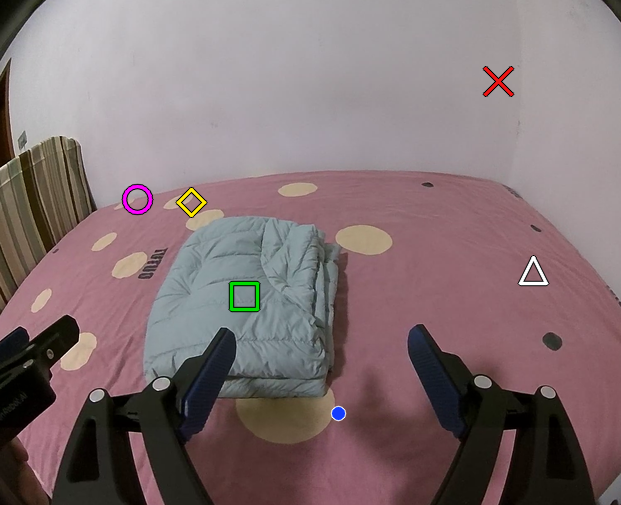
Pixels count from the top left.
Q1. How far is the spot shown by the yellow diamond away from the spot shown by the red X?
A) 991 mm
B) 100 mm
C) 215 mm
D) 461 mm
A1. A

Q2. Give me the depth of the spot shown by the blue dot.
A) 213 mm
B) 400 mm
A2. A

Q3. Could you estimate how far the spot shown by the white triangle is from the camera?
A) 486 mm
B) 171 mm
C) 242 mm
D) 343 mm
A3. D

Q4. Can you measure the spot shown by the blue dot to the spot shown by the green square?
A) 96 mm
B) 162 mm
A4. B

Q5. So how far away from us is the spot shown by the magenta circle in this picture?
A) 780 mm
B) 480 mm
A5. A

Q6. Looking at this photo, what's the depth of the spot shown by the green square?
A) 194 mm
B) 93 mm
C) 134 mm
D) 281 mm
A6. D

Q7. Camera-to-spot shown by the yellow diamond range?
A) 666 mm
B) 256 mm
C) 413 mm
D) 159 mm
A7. A

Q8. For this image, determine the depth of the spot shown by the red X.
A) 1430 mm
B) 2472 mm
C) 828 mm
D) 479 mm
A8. D

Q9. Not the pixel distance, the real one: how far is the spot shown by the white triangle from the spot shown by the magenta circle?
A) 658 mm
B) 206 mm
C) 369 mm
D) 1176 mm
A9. D

